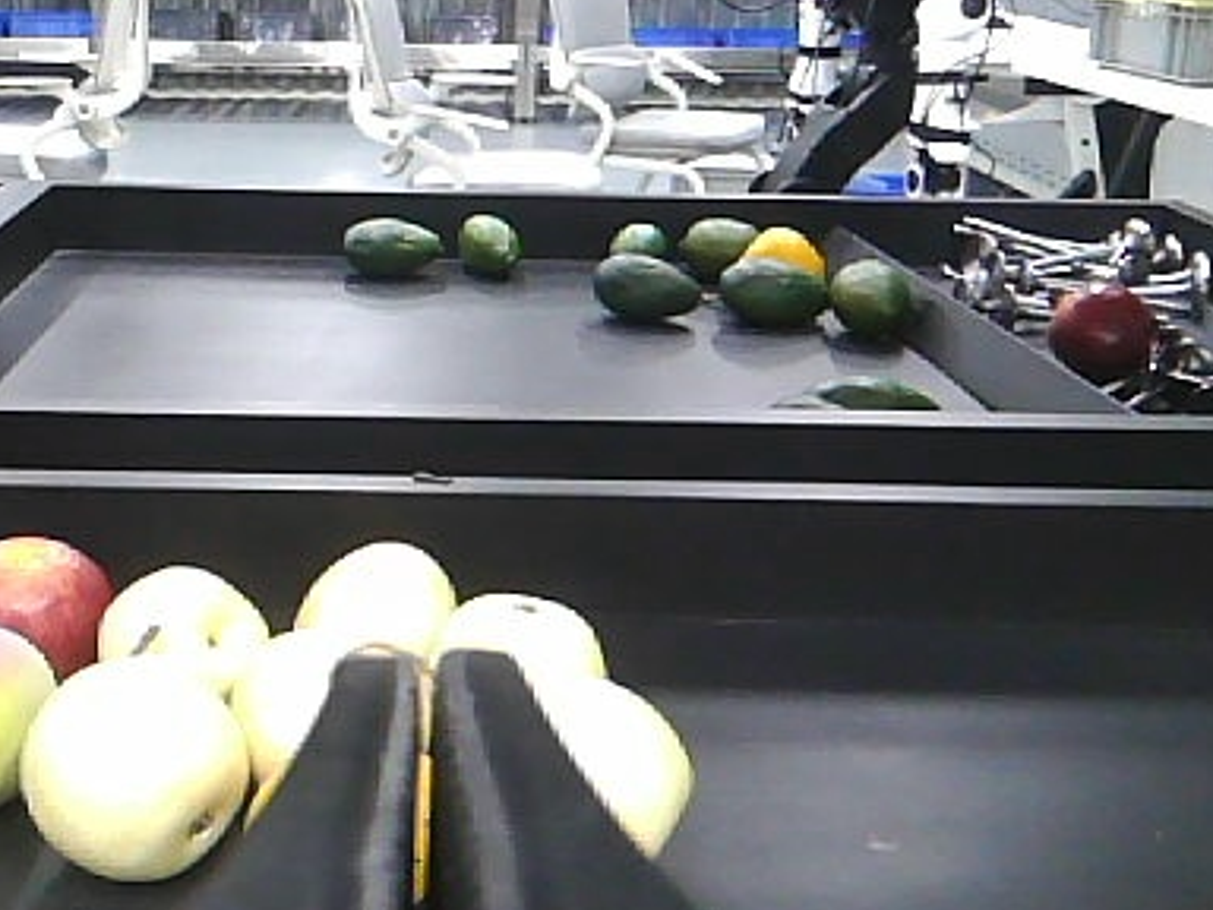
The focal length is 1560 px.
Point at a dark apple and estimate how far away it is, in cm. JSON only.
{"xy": [1100, 330], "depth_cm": 118.8}
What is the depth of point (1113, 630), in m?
0.81
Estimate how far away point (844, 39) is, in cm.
257.4
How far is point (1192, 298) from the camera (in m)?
1.40
